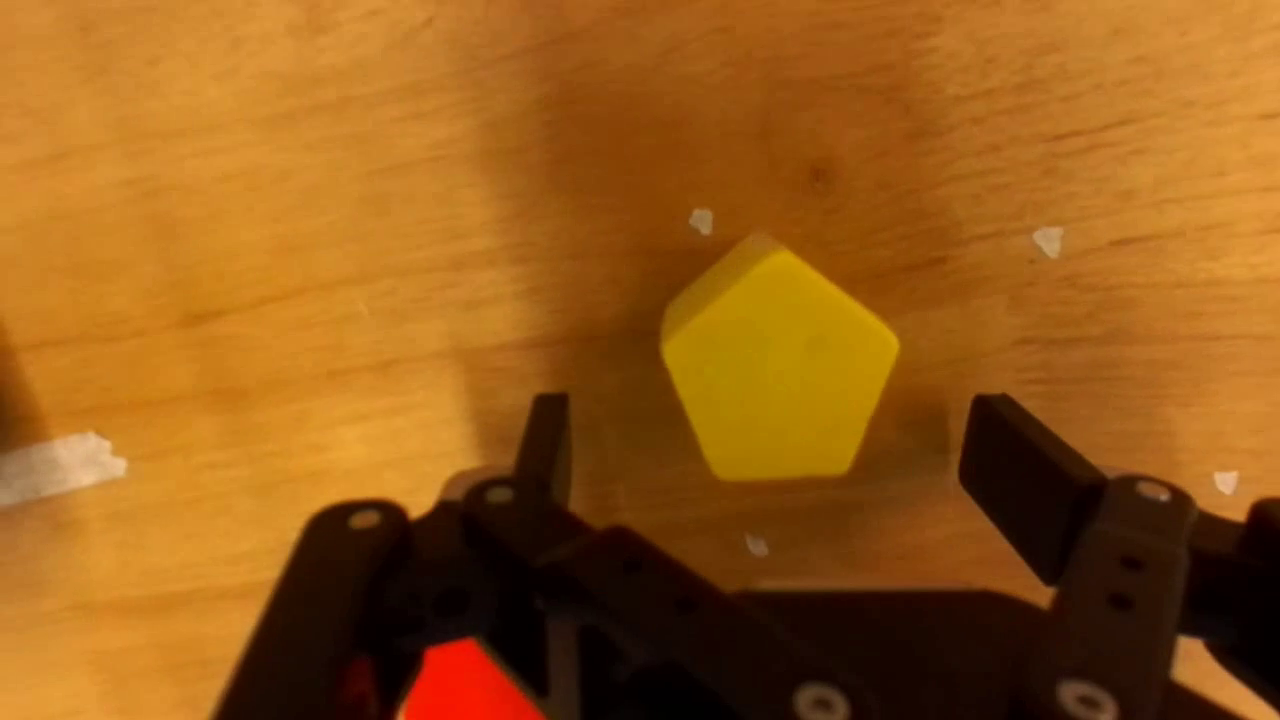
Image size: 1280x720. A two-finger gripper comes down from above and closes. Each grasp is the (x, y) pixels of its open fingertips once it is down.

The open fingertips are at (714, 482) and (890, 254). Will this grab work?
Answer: Yes

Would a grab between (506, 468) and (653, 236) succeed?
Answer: No

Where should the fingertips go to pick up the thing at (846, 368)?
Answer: [[640, 403], [911, 282]]

